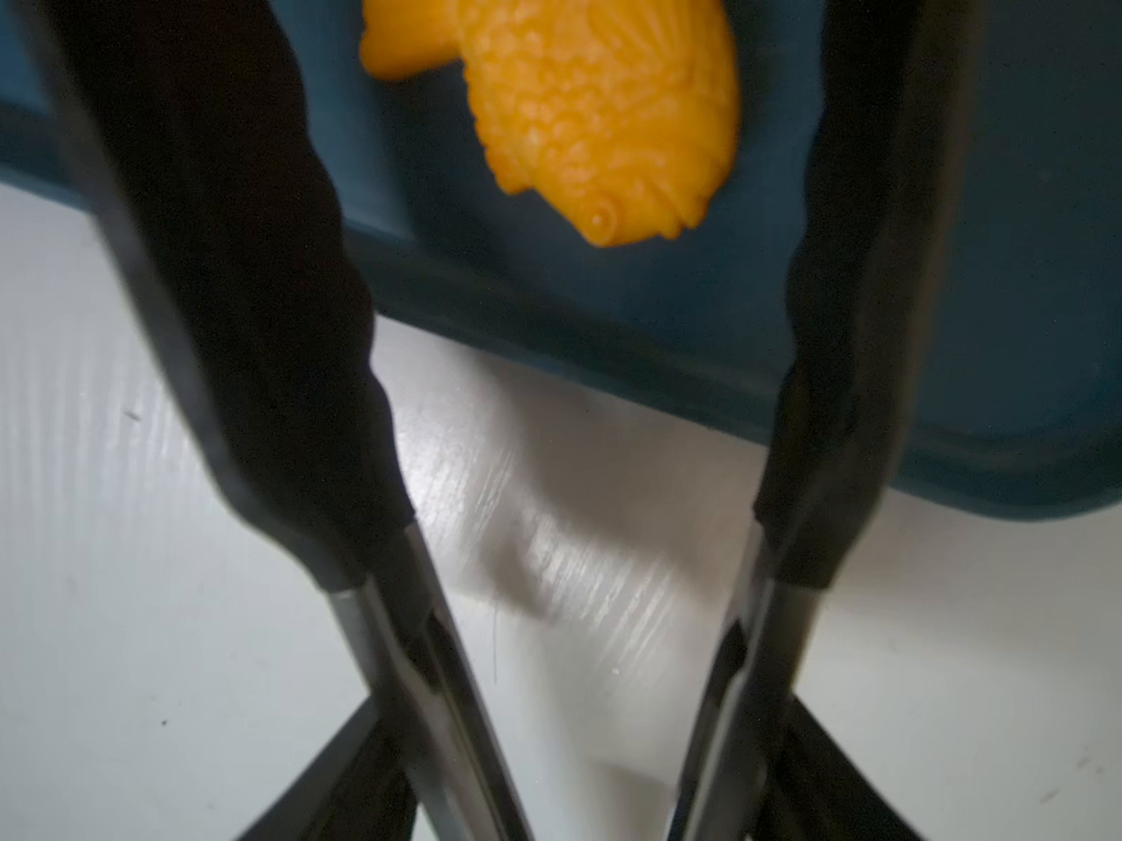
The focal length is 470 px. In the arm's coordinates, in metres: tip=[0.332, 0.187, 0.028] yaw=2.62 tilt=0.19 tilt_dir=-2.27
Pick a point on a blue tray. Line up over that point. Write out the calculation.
Blue tray: pixel (1078, 380)
Going straight down, the gripper lands at: (571, 611)
Offset right in the image: about 0.103 m
Offset up in the image: about 0.055 m
Image right, in the arm's axes = (cos(yaw), sin(yaw)) = (cos(2.62), sin(2.62)) = (-0.867, 0.498)
Image up, in the arm's axes = (-sin(yaw), cos(yaw)) = (-0.498, -0.867)
Move = offset right * image right + offset up * image up = 0.103 * (-0.867, 0.498) + 0.055 * (-0.498, -0.867) = (-0.117, 0.004) m
Goal = tip + move = (0.332, 0.187) + (-0.117, 0.004) = (0.215, 0.191) m
Length of the move = sqrt((-0.117)^2 + 0.004^2) = 0.117 m
Lined up before moving (within 0.02 m)? 0.117 >= 0.02, so no
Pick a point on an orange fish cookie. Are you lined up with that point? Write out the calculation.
Orange fish cookie: pixel (602, 83)
Going straight down, the gripper lands at: (571, 611)
Offset right in the image: about 0.003 m
Offset up in the image: about 0.097 m
Image right, in the arm's axes = (cos(yaw), sin(yaw)) = (cos(2.62), sin(2.62)) = (-0.867, 0.498)
Image up, in the arm's axes = (-sin(yaw), cos(yaw)) = (-0.498, -0.867)
Move = offset right * image right + offset up * image up = 0.003 * (-0.867, 0.498) + 0.097 * (-0.498, -0.867) = (-0.051, -0.083) m
Goal = tip + move = (0.332, 0.187) + (-0.051, -0.083) = (0.281, 0.104) m
Length of the move = sqrt((-0.051)^2 + (-0.083)^2) = 0.097 m
Lined up (within 0.02 m)? 0.097 >= 0.02, so no
